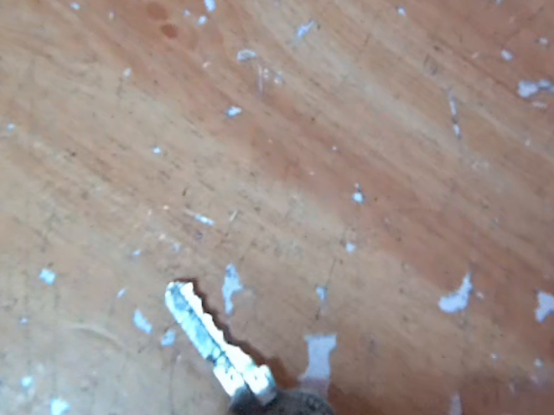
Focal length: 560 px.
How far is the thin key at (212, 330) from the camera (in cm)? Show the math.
Real span ≈ 2.7 cm
Edge pixels: (180, 281), (263, 406)
Span in pixels = sqrt((263 - 180)^2 + (406 - 281)^2) = 150 px
Depth = focal length * real span / span in pixels = 560 * 2.7 / 150 = 10.1 cm
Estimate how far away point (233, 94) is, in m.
0.122
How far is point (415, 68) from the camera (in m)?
0.123
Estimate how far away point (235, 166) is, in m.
0.118
